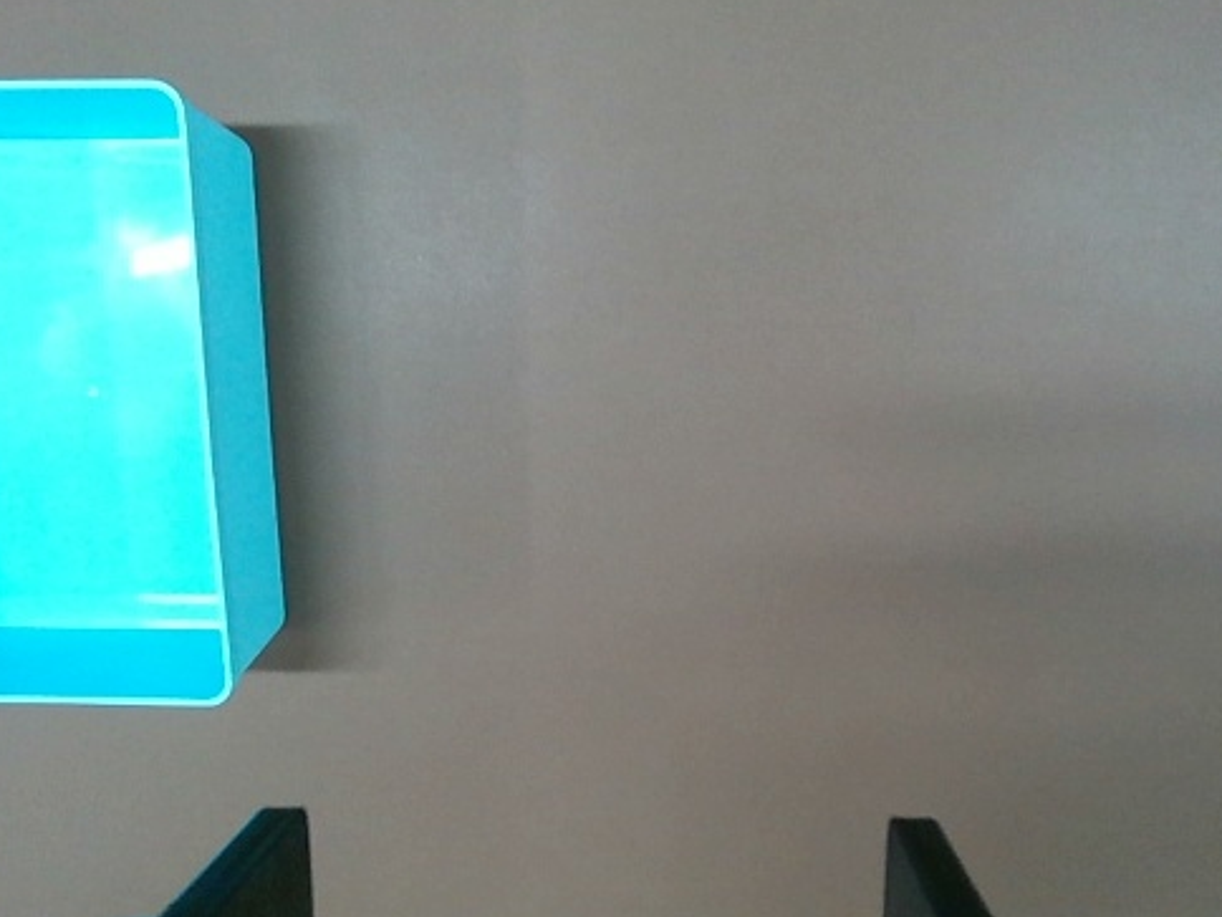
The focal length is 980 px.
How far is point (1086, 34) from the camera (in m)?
0.558
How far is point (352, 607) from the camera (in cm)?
63.0
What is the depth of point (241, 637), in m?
0.563
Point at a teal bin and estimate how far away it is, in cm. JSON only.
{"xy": [61, 511], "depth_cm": 62.2}
